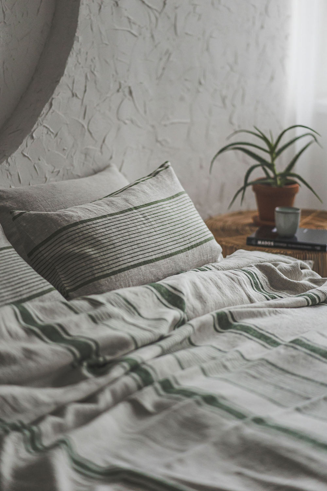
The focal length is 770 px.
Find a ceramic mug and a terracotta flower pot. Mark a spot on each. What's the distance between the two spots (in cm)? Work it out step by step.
Ceramic mug: at (286, 220), depth ≈ 219.7 cm
Terracotta flower pot: at (272, 200), depth ≈ 237.6 cm
Gap in the image plane ≈ 7.1 cm
Depth gap = 237.6 − 219.7 = 17.9 cm
Total distance = √(gap in the image plane² + depth gap²) = √(7.1² + 17.9²) = 19.3 cm
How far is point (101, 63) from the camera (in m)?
2.099
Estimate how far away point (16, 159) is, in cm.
195.0
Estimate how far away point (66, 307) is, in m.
1.533
